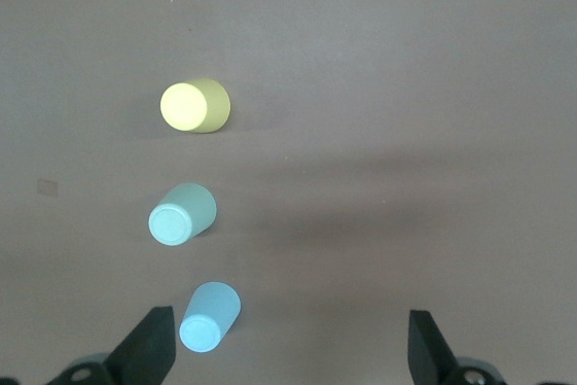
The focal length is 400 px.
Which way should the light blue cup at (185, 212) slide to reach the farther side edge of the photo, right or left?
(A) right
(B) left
(A) right
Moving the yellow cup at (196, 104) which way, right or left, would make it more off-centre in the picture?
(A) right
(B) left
(B) left
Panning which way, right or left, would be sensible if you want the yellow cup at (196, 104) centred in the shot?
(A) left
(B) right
(A) left
